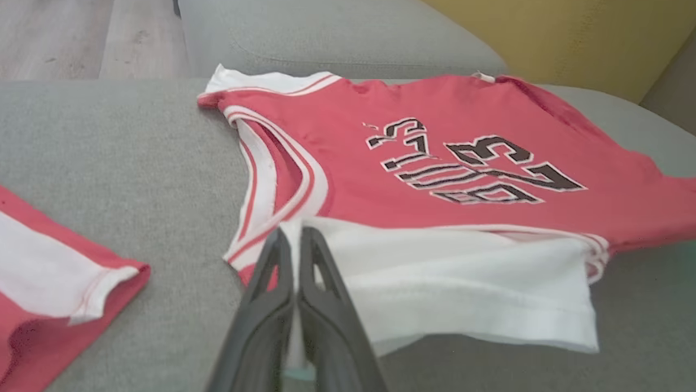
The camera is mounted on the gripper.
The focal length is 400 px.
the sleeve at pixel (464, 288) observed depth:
5 in
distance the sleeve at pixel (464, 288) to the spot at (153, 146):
10 in
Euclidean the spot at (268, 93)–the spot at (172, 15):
60 in
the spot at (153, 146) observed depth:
11 in
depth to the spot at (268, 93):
14 in
